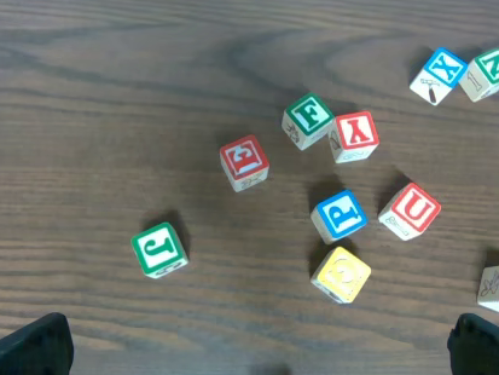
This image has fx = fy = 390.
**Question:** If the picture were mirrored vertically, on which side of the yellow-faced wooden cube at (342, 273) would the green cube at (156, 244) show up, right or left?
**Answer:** left

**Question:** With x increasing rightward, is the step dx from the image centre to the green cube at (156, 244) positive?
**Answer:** no

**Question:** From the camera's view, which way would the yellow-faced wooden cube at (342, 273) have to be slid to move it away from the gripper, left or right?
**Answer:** right

